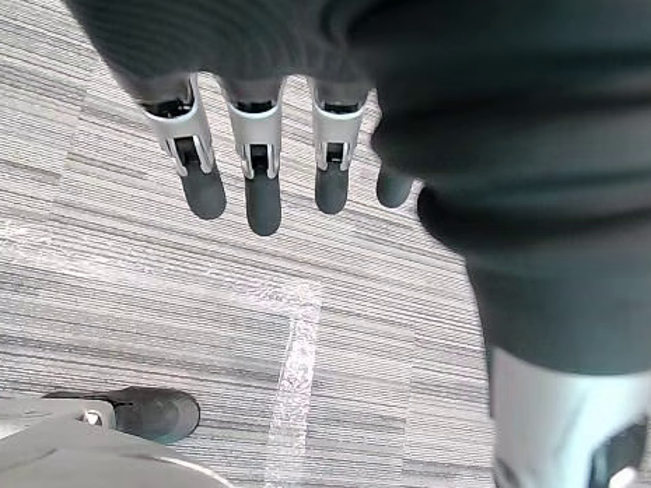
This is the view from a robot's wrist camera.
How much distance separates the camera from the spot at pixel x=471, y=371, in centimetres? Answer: 66
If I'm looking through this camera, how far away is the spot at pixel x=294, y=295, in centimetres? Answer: 57
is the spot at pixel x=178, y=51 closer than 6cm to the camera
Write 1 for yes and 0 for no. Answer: 0
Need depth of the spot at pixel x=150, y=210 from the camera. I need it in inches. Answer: 20
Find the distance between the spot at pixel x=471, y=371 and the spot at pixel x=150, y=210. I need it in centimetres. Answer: 52
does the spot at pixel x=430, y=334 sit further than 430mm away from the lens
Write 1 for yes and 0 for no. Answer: 1
